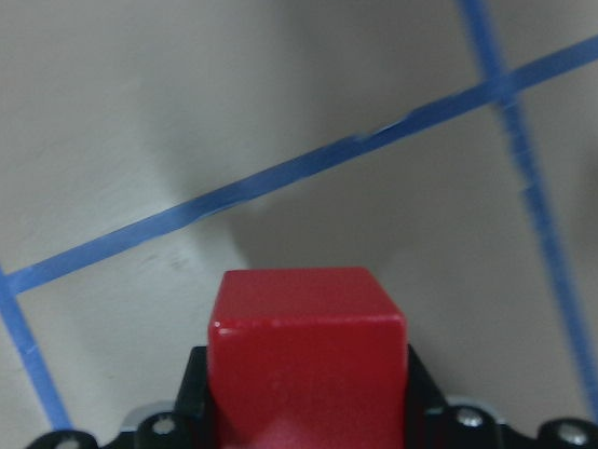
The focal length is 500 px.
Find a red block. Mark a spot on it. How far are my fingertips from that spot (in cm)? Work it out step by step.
Where the fingertips would meet: pixel (299, 371), depth ≈ 16.0 cm
Red block: pixel (307, 345), depth ≈ 12.6 cm
Ahead = object depth - fingertip depth = 12.6 - 16.0 = -3.4 cm
Right of the fingertips ≈ -0.1 cm
Down from the fingertips ≈ -1.9 cm
Total distance = √(ahead² + right² + down²) = √((-3.4)² + (-0.1)² + (-1.9)²) = 3.9 cm
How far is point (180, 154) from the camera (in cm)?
22.4
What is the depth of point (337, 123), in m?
0.221
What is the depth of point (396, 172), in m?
0.223
